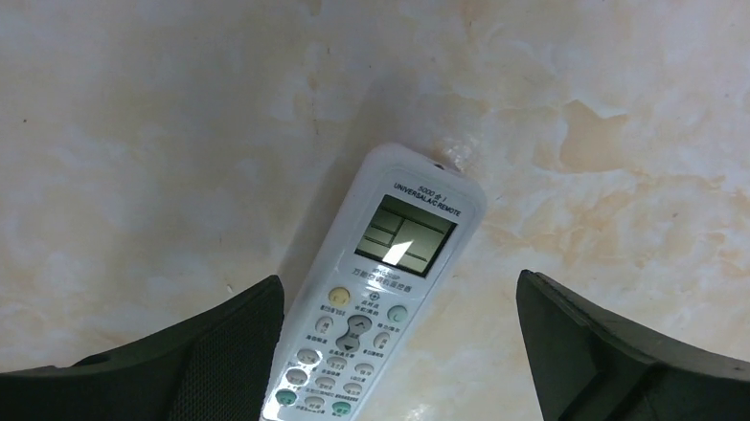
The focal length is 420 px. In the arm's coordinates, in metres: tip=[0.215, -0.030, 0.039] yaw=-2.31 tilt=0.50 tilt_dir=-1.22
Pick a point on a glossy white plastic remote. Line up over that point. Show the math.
Glossy white plastic remote: at (409, 217)
Spot straight below the gripper: (401, 273)
Error right in the picture ≈ 0.003 m
Error up in the picture ≈ 0.023 m
Picture right, in the arm's axes = (cos(yaw), sin(yaw)) = (cos(-2.31), sin(-2.31)) = (-0.674, -0.739)
Picture up, in the arm's axes = (-sin(yaw), cos(yaw)) = (0.739, -0.674)
Move = error right × picture right + error up × picture up = 0.003 × (-0.674, -0.739) + 0.023 × (0.739, -0.674) = (0.015, -0.018) m
Target = tip + move = (0.215, -0.030) + (0.015, -0.018) = (0.230, -0.048) m
Length of the move = √(0.015² + (-0.018)²) = 0.023 m
Lined up before the move (within 0.02 m)? 0.023 ≥ 0.02, so no
